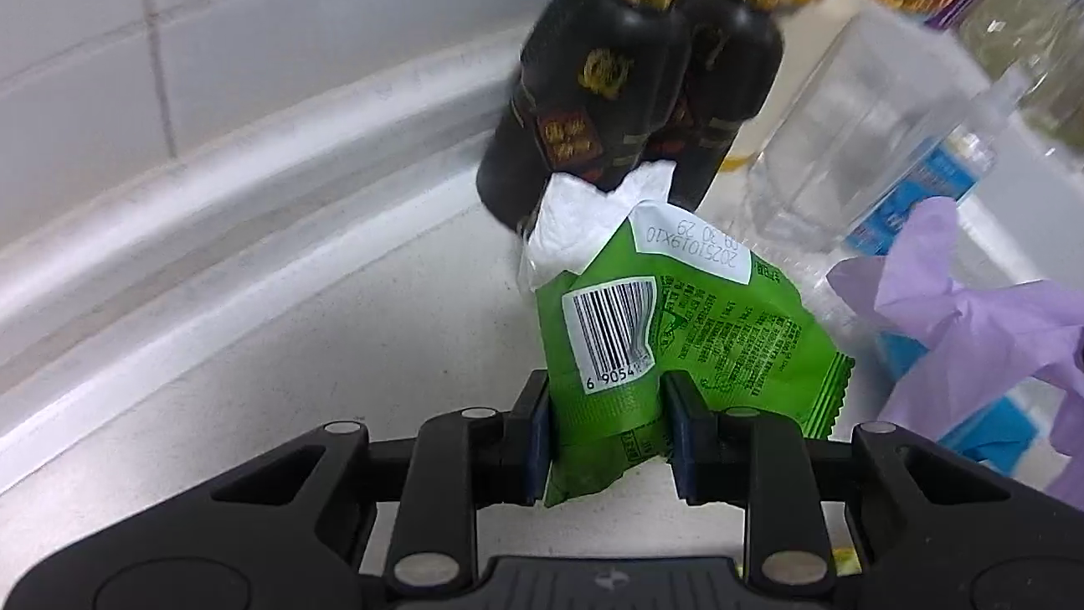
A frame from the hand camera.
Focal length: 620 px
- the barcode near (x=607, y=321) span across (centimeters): 1.7
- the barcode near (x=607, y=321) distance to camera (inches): 5.0
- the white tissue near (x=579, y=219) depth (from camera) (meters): 0.215
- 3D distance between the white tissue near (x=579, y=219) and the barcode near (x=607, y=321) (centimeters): 9.1
